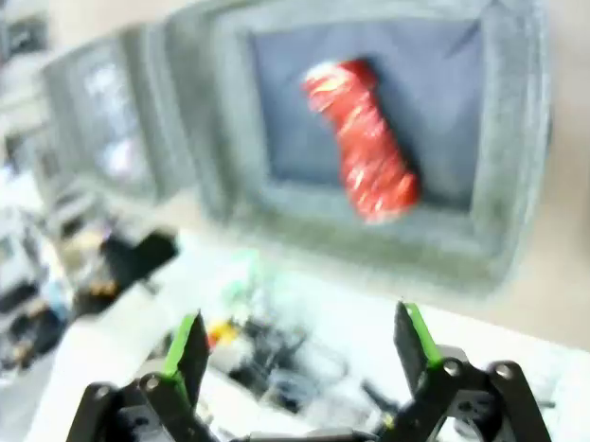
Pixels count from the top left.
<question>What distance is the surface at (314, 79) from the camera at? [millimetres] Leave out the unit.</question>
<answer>234</answer>
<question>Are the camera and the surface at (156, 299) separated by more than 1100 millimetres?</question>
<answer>No</answer>
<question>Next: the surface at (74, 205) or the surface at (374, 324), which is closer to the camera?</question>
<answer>surface at (374, 324)</answer>
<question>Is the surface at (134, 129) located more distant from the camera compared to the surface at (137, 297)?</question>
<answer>No</answer>
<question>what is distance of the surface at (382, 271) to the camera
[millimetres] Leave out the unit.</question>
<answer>254</answer>
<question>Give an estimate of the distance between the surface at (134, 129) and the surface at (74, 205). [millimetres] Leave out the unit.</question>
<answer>1768</answer>
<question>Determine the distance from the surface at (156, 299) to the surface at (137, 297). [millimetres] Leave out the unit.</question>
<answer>37</answer>
